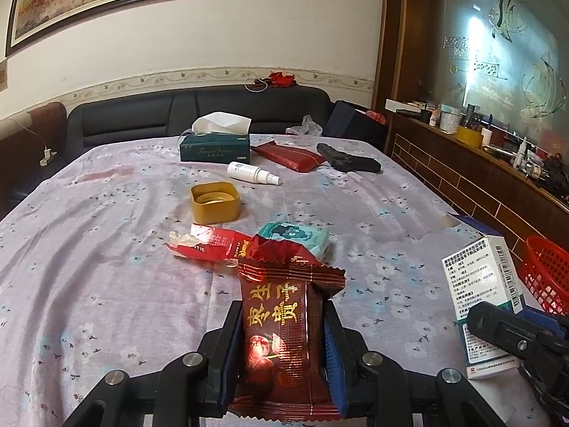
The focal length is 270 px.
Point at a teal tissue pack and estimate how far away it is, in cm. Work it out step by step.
Location: (295, 235)
Opposite edges: (269, 222), (328, 246)
Size in pixels = sqrt((328 - 269)^2 + (246 - 222)^2) = 64 px
True size: about 7.3 cm
Depth = focal length * true size / size in pixels = 270 * 7.3 / 64 = 30.8 cm
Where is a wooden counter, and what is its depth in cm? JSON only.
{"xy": [500, 167], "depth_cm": 59.0}
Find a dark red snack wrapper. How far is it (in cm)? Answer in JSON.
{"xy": [279, 341], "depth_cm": 9.2}
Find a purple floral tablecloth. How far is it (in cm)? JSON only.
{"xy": [68, 254], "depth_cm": 25.2}
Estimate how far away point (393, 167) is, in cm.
58.9
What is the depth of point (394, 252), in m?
0.316
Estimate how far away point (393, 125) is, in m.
1.270
